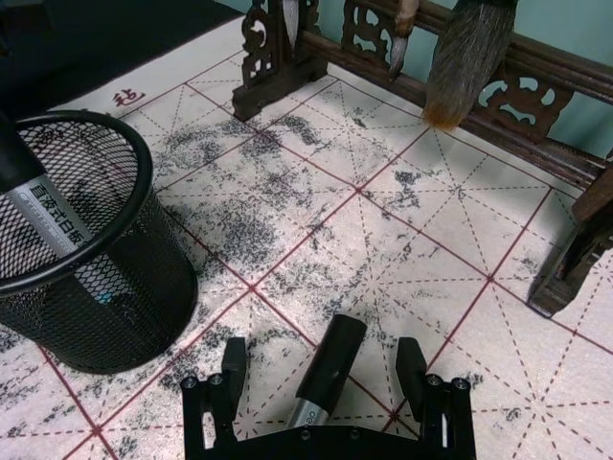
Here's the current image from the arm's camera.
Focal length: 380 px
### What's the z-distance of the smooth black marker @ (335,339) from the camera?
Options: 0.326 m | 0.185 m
0.185 m

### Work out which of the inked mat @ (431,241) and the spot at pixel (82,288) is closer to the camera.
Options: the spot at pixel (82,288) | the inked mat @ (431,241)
the spot at pixel (82,288)

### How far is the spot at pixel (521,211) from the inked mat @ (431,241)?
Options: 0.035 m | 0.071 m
0.071 m

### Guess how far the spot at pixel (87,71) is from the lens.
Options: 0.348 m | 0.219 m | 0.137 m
0.348 m

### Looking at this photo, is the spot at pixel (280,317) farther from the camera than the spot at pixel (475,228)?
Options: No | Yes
No

